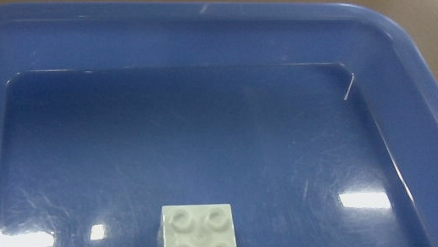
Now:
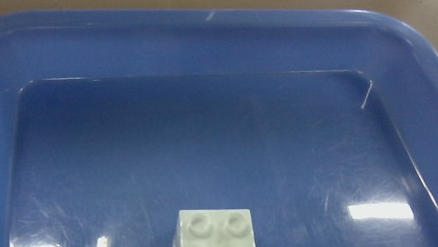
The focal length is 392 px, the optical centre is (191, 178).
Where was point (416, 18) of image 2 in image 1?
[400, 10]
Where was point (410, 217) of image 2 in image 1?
[385, 207]
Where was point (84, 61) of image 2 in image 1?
[70, 53]
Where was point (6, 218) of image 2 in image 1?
out of view
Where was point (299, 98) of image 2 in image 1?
[282, 90]
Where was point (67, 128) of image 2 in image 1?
[54, 120]
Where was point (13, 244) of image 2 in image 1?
[1, 233]
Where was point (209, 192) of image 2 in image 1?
[192, 182]
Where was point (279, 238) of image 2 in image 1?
[258, 227]
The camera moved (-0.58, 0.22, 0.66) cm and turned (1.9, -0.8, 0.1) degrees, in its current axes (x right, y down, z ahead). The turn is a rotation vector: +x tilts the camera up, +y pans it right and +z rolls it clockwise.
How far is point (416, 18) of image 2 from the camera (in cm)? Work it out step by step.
Same point in image 1: (400, 10)
Lens distortion: small
Without the rotation = (400, 10) rotated by (-1.9, 0.8, -0.1) degrees = (404, 24)
Parallax in x = 404 - 416 = -12 px
Pixels from centre = 404 - 191 = 213 px
Depth = (focal length * move right - pixels from centre * move ahead) / parallax = (392 * (-0.58) - 213 * 0.66) / (-12) = (-227.36 - 140.58) / (-12) = -367.94 / (-12) = 30.7 cm
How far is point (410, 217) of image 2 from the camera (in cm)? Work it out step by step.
Same point in image 1: (385, 207)
Lens distortion: small
Without the rotation = (385, 207) rotated by (-1.9, 0.8, -0.1) degrees = (393, 220)
Parallax in x = 393 - 410 = -17 px
Pixels from centre = 393 - 191 = 202 px
Depth = (focal length * move right - pixels from centre * move ahead) / parallax = (392 * (-0.58) - 202 * 0.66) / (-17) = (-227.36 - 133.32) / (-17) = -360.68 / (-17) = 21.2 cm
